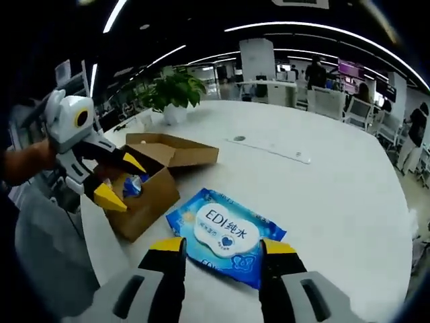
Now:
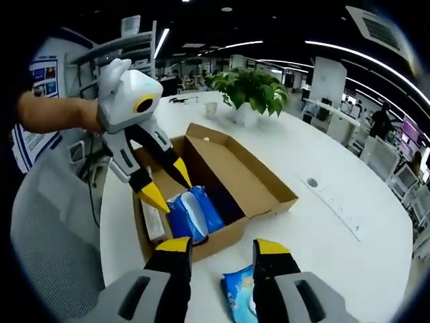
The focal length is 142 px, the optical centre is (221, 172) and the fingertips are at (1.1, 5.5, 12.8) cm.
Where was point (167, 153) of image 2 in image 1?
[114, 152]
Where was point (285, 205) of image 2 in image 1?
[209, 158]
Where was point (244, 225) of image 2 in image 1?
[175, 183]
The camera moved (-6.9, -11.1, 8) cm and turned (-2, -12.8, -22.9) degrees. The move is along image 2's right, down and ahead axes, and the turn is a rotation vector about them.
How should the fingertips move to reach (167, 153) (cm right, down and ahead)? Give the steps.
Same point in image 1: (114, 152)
Lens distortion: too large to triangulate
Depth ≈ 19.4 cm
Right of the camera ≈ -7.8 cm
Down from the camera ≈ -2.9 cm
From the fingertips = (right, down, depth) - fingertips = (-7.8, -2.9, 19.4) - (1.1, 5.5, 12.8) = (-8.9, -8.4, 6.6) cm
Is that point where the fingertips would close? no
